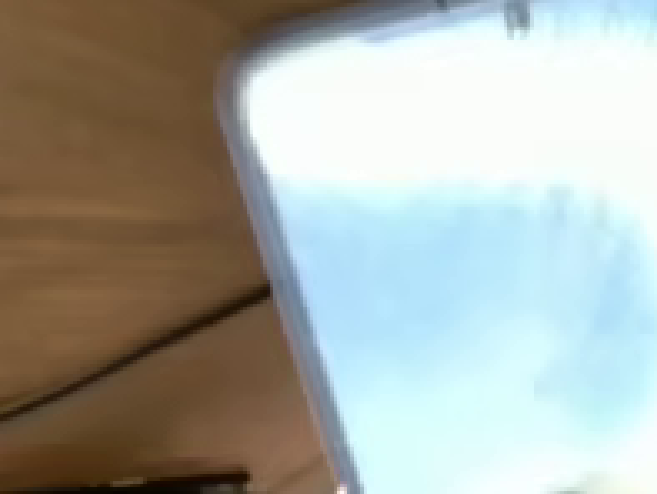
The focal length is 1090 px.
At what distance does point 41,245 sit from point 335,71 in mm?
219

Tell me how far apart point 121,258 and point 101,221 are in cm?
2.6

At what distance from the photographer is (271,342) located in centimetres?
47.4

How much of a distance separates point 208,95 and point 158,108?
1.4cm

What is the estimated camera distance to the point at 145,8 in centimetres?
25.4

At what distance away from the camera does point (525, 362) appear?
0.157 m

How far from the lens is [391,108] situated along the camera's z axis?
5.23 inches

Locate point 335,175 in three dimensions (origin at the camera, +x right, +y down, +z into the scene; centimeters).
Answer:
(0.1, -0.9, 13.8)

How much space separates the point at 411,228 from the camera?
0.470ft

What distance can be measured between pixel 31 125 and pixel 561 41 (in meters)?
0.180

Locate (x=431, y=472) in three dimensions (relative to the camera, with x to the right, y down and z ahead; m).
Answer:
(0.016, 0.034, 0.169)

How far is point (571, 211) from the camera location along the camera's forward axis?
0.468ft

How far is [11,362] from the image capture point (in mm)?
390

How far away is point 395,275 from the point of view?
148 millimetres

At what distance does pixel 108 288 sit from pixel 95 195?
60 millimetres

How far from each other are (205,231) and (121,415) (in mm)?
145

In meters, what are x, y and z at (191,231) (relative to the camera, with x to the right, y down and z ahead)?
(-0.044, -0.006, 0.358)

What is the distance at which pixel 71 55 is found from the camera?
0.259 meters
